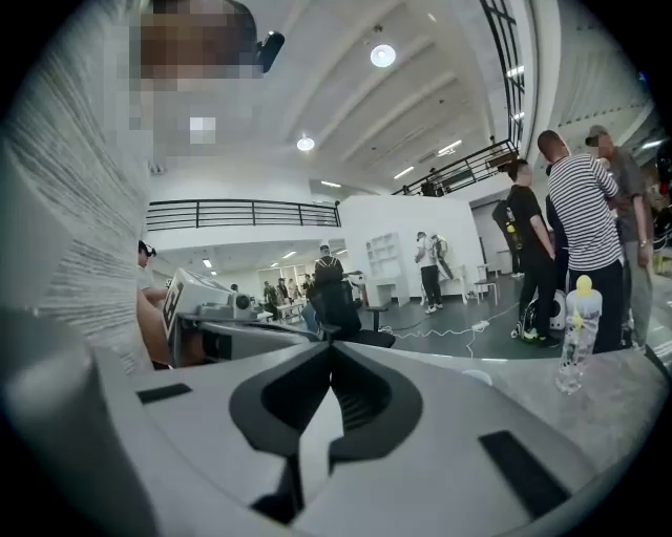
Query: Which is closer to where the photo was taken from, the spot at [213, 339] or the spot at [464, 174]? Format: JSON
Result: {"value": "spot at [213, 339]"}
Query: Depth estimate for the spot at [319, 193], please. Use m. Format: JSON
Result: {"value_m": 6.24}
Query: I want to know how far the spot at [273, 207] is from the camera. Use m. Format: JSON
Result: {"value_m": 4.45}
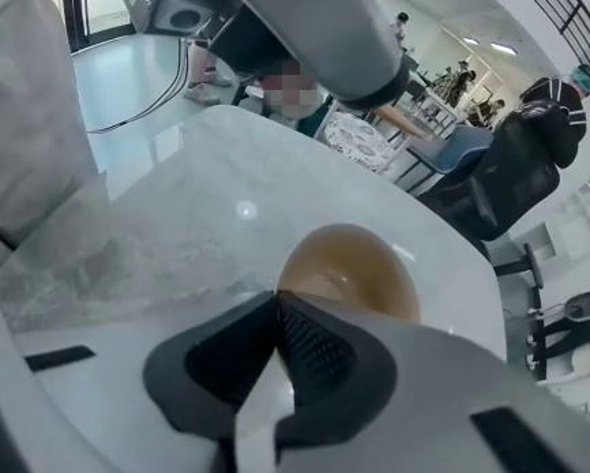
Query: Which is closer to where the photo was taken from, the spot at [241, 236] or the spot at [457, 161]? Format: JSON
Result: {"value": "spot at [241, 236]"}
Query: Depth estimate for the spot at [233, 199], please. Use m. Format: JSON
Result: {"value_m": 0.20}
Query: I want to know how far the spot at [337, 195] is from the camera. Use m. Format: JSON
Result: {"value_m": 0.26}
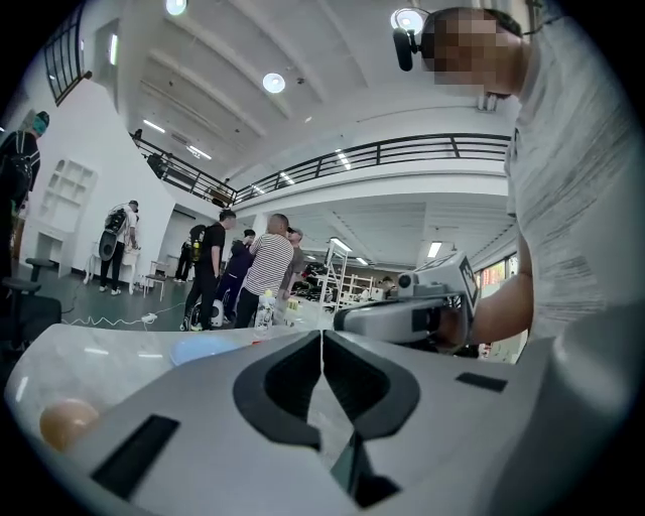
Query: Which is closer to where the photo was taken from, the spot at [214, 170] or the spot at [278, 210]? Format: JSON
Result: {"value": "spot at [278, 210]"}
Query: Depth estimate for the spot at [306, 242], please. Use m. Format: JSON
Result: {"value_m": 5.61}
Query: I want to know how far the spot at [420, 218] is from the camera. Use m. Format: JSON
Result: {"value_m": 2.66}
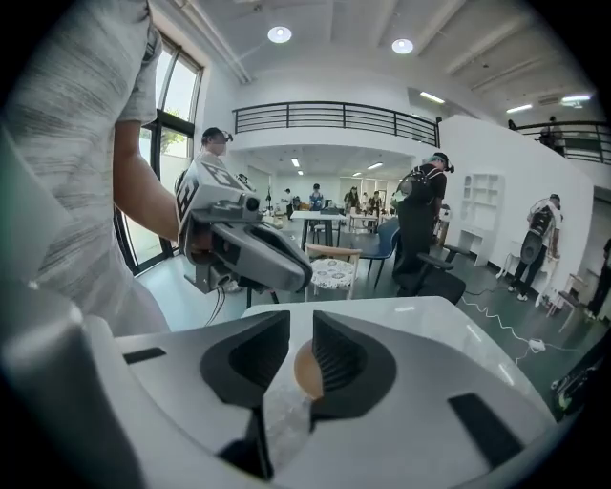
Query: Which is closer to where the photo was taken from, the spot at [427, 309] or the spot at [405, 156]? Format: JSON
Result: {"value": "spot at [427, 309]"}
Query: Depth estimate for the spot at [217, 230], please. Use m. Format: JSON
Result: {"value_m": 0.12}
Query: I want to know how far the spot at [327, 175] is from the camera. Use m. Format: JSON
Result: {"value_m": 5.13}
